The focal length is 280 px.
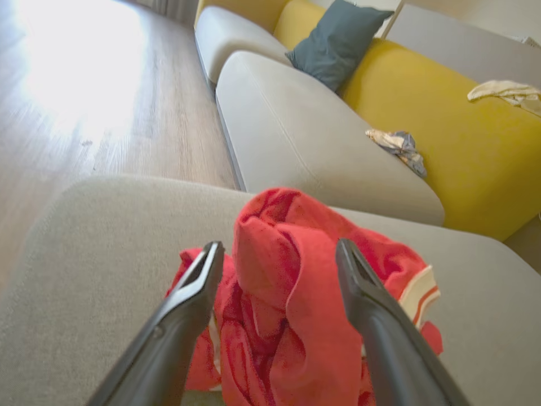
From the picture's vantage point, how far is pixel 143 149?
1.039 meters

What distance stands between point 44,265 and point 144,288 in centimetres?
10.3

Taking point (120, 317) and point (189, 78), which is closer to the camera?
point (120, 317)

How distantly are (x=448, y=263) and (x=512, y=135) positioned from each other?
548mm

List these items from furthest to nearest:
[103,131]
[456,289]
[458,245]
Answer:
[103,131]
[458,245]
[456,289]

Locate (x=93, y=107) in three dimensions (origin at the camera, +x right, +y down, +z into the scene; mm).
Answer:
(-700, -379, 1114)

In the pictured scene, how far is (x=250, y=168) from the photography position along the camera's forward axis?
0.891m

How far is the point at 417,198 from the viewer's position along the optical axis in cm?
76.6

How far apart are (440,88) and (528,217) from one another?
537 mm

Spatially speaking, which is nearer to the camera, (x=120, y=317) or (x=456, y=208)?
(x=120, y=317)

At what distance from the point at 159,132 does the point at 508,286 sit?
121.0cm

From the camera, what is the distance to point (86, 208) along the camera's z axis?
331 millimetres

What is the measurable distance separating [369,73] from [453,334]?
121.9 cm

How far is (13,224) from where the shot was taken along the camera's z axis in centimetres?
63.5

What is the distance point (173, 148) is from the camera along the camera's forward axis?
3.657 feet

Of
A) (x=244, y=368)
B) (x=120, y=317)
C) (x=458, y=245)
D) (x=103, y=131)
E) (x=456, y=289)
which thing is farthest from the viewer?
(x=103, y=131)

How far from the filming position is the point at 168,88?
59.88 inches

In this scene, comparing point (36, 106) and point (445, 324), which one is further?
point (36, 106)

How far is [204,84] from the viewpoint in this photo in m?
1.771

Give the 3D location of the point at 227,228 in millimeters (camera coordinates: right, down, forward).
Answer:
(-56, 33, 365)

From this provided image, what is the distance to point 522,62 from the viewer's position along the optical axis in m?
1.010

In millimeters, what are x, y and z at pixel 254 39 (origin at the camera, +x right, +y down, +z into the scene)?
(-91, -935, 1593)

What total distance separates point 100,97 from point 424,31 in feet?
5.216
